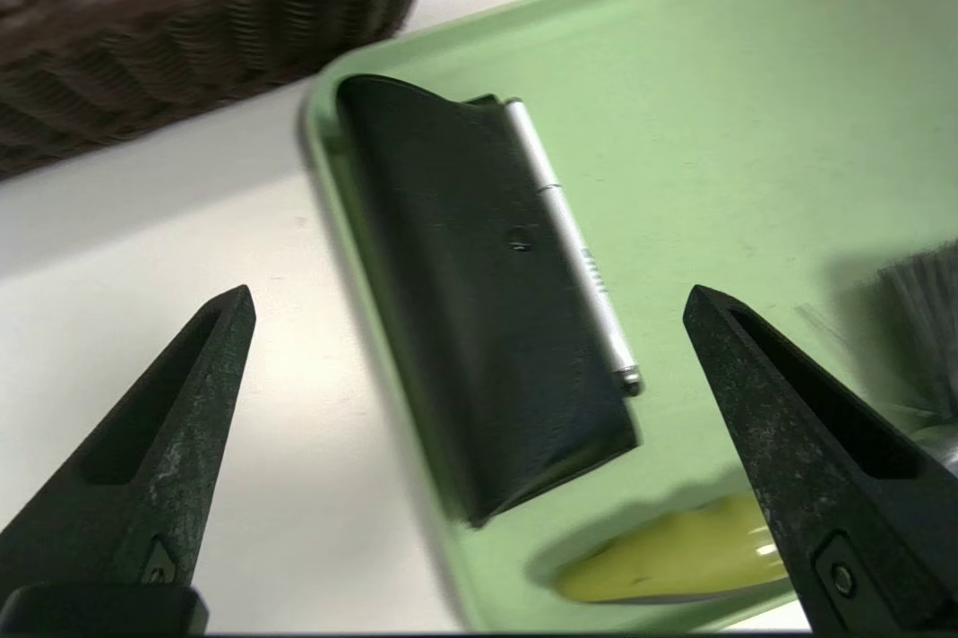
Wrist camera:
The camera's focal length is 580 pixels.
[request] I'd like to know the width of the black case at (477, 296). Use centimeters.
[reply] around 7.7 centimeters
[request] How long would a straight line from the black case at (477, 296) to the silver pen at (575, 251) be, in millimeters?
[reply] around 55 millimeters
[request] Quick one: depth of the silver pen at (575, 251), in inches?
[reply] around 9.1 inches
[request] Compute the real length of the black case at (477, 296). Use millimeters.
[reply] around 169 millimeters
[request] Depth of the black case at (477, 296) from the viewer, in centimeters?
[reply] around 20.1 centimeters
